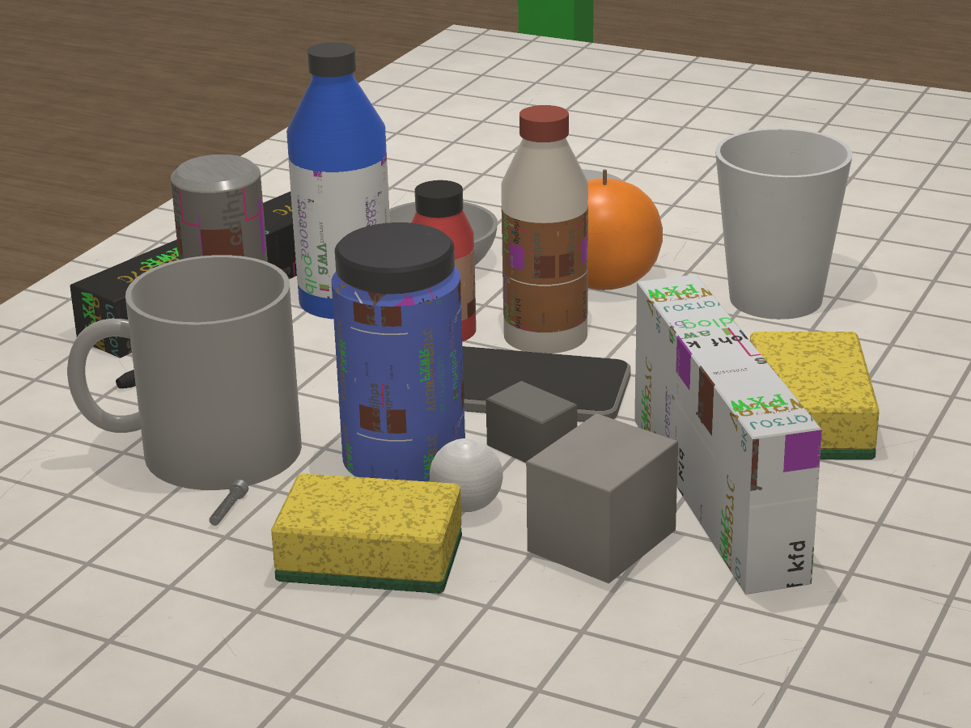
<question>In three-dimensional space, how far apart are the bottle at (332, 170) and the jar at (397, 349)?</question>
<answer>Estimated: 230 mm.</answer>
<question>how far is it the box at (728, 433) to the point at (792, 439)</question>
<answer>Roughly 40 mm in a straight line.</answer>
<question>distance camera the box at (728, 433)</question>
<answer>The box at (728, 433) sits about 970 mm away.</answer>
